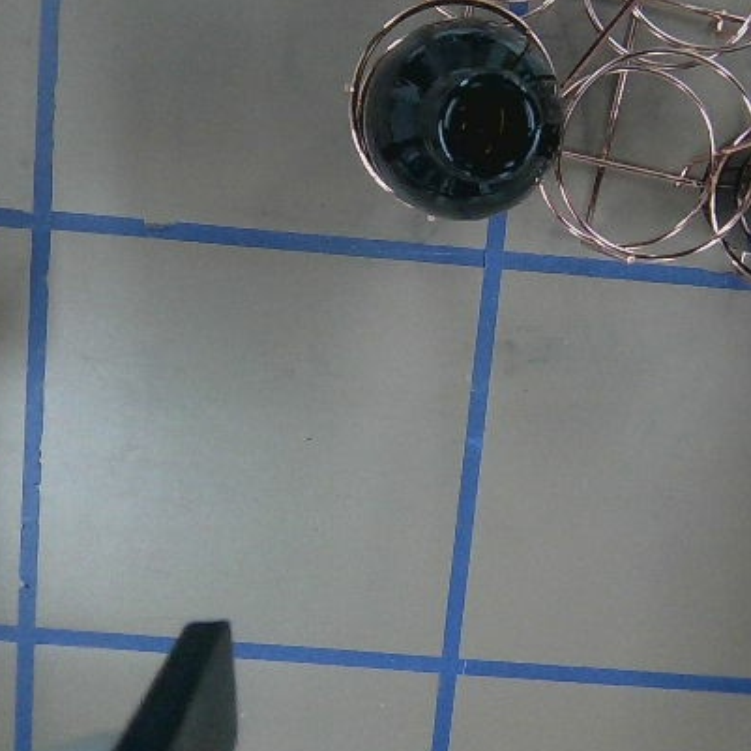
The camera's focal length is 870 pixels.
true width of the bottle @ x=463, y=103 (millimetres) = 70
